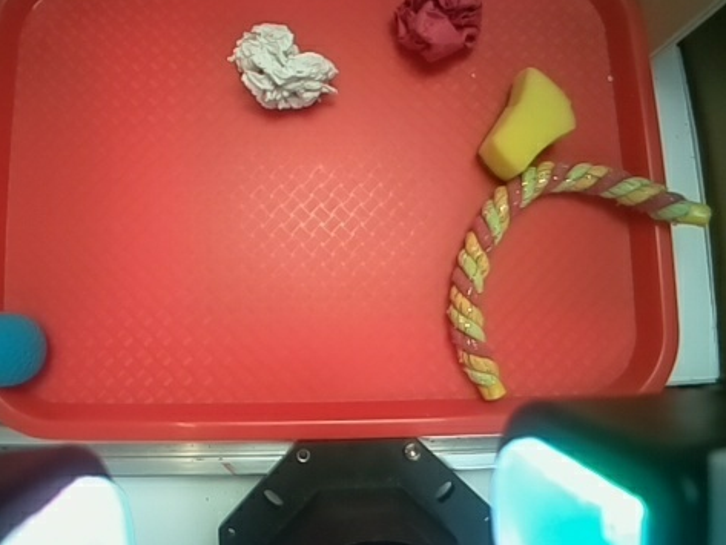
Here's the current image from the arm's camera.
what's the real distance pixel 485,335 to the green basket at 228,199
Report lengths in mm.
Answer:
No green basket in this image
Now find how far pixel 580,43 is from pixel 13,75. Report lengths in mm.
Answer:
354mm
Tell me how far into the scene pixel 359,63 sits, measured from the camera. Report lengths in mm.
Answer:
310mm
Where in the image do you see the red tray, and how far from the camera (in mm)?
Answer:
312,367, 283mm
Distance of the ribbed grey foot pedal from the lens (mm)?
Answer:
Not in frame
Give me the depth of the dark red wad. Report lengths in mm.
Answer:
286mm
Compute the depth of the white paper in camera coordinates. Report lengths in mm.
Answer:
288mm
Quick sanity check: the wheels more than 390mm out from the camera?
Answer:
Not in this picture
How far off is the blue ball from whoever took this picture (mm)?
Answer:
246mm
